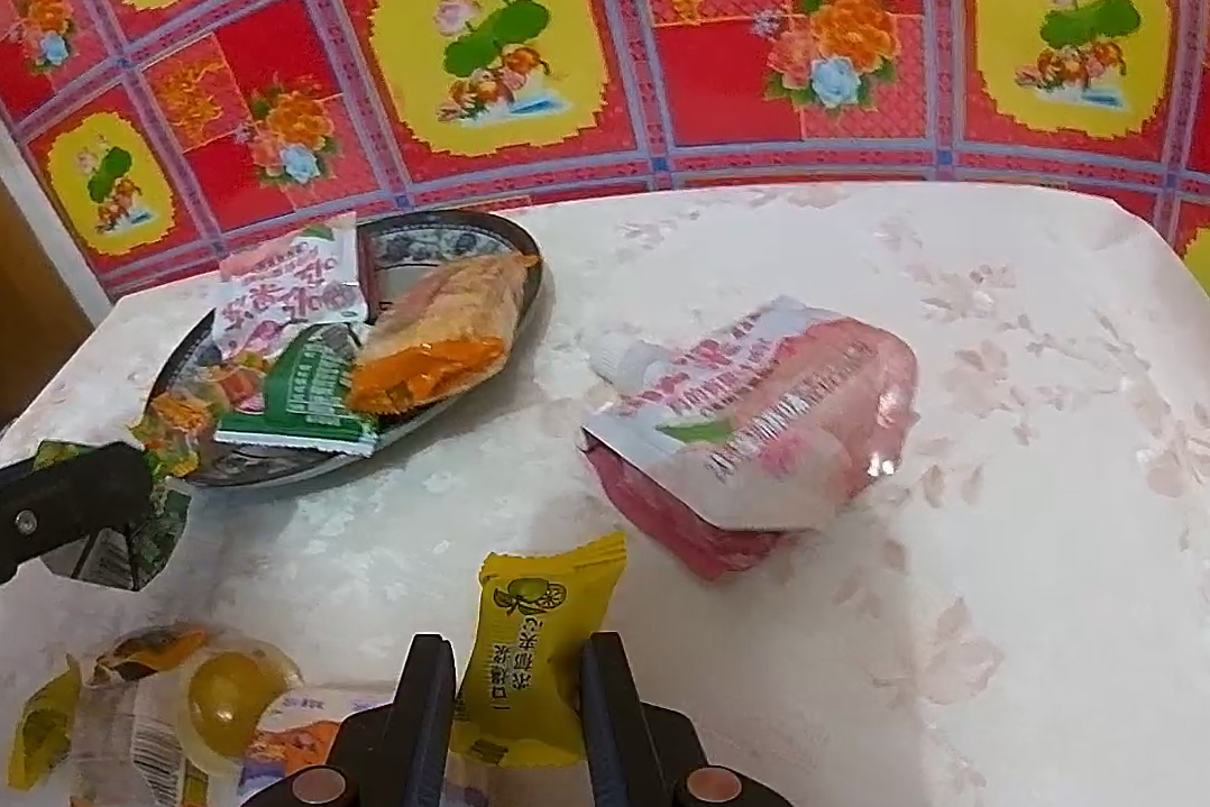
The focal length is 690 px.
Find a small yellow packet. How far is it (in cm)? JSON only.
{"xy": [540, 606], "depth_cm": 11.9}
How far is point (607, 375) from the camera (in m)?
0.222
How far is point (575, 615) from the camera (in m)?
0.118
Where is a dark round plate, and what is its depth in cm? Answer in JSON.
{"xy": [403, 247], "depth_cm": 31.5}
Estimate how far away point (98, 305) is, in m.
0.493
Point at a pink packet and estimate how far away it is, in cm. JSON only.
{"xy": [752, 434], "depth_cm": 13.7}
